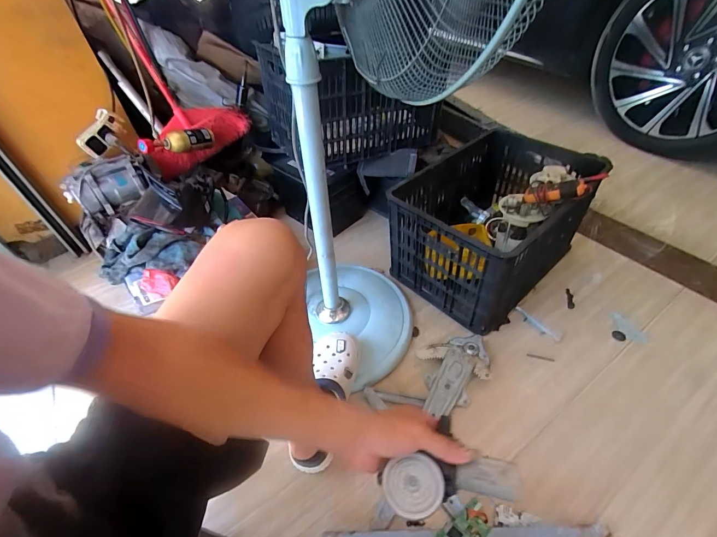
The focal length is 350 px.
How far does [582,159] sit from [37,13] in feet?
4.490

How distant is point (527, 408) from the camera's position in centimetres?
70.8

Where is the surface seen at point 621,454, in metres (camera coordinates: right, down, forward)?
(0.483, 0.342, 0.633)

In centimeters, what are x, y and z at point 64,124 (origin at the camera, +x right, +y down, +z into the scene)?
(-79.8, -39.1, 94.0)

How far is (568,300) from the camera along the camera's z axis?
88.8 centimetres

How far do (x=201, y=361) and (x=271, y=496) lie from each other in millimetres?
443

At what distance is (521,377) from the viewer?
2.469ft

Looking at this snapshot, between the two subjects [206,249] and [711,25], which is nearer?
[206,249]

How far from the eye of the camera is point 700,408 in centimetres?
68.0

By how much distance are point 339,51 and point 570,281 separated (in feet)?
2.853

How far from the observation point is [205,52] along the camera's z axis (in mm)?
1094

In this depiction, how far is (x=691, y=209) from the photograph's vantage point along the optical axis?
1.094 meters

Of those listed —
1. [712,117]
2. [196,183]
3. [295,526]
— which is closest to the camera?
[295,526]

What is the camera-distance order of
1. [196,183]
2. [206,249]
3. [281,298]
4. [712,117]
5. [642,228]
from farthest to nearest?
[712,117] → [642,228] → [196,183] → [281,298] → [206,249]

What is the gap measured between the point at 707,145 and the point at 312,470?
64.10 inches

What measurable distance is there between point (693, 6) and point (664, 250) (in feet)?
2.862

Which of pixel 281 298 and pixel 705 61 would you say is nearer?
pixel 281 298

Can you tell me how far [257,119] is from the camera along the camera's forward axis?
4.216 ft

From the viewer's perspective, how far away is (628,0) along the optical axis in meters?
1.316

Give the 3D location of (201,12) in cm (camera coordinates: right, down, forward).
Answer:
(-58.7, -96.0, 129.4)

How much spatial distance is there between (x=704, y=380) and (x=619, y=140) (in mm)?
1083

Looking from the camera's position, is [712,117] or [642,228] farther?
[712,117]

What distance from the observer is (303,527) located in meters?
0.584
